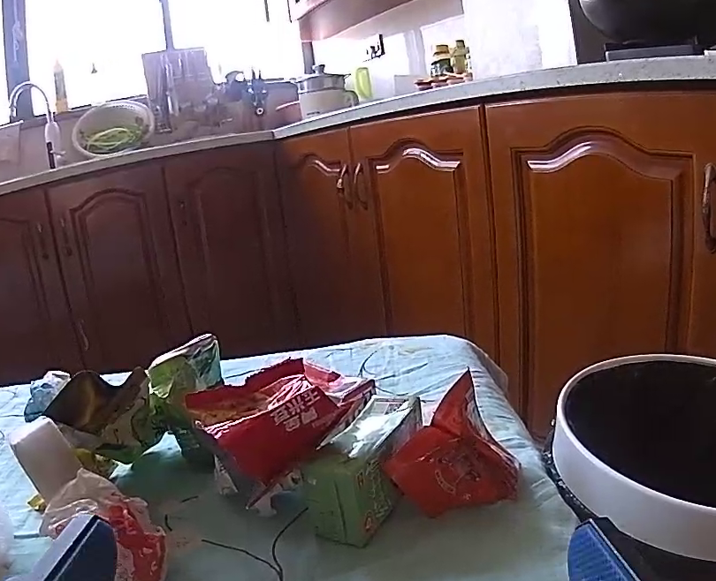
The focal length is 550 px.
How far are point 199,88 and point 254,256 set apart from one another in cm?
71.4

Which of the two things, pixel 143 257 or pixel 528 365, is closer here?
pixel 528 365

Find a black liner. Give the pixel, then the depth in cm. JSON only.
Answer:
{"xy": [697, 462], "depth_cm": 35.2}

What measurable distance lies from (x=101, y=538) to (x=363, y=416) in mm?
218

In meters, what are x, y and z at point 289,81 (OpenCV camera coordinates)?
(-0.252, -0.802, 1.957)

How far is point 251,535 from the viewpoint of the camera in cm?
27.4

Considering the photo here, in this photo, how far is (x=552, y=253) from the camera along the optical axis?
33.50 inches

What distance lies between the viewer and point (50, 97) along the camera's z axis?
1742 millimetres

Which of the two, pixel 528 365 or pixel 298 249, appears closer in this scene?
pixel 528 365

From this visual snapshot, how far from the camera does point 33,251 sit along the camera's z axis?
4.421 ft

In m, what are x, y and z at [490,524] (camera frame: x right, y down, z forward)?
(0.070, 0.120, 0.259)

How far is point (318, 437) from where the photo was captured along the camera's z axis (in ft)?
0.868

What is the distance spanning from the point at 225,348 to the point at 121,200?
1.874ft

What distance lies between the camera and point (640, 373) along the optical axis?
36.7 centimetres

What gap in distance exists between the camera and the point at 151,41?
2.038 m

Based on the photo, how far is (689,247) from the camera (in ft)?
2.062

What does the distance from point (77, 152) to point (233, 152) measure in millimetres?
625

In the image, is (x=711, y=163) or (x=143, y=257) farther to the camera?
(x=143, y=257)
